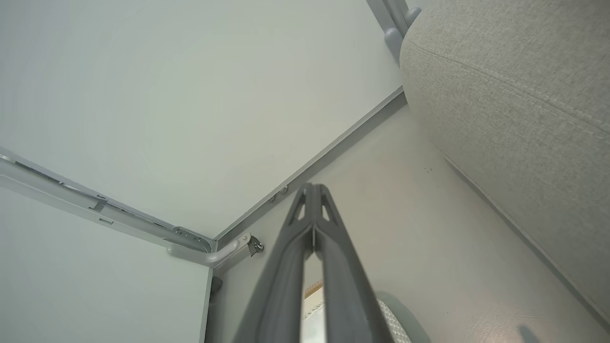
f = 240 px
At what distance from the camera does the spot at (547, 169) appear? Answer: 7.3 in or so.
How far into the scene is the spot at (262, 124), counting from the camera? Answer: Close to 28.6 in.
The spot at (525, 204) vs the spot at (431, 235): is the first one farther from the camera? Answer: No.
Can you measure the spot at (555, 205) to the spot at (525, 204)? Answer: Just about 1.9 in.
